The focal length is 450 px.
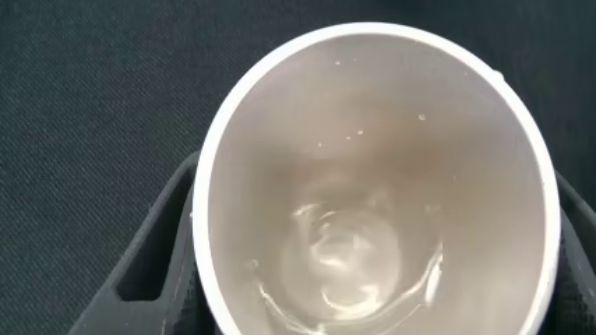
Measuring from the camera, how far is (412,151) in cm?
11.7

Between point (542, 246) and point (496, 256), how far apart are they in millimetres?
15

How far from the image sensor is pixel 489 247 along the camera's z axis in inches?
3.89

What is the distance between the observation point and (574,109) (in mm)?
214

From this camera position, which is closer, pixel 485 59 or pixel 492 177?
pixel 492 177

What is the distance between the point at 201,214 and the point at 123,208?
0.493 ft

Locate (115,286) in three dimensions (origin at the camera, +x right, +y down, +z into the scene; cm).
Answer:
(-3.2, 2.1, 8.0)

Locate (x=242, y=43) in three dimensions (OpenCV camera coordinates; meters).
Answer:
(-0.029, -0.066, 0.245)

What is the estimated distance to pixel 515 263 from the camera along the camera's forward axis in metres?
0.089

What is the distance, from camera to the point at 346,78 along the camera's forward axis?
0.102m

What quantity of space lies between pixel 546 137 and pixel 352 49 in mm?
159

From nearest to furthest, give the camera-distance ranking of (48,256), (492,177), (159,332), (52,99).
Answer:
(159,332), (492,177), (48,256), (52,99)

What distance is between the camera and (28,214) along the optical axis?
21.9cm

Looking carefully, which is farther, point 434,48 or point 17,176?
point 17,176

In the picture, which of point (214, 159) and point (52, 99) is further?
point (52, 99)

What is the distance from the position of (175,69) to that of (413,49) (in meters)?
0.177

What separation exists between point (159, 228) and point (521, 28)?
0.718ft

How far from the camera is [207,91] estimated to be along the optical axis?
23.6 cm

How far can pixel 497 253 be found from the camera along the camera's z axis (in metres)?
0.096

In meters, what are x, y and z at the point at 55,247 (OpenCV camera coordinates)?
(-0.111, 0.037, 0.211)

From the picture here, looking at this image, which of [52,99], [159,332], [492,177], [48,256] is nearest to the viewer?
[159,332]

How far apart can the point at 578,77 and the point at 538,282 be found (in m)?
0.183

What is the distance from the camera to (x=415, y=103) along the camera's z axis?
105 millimetres
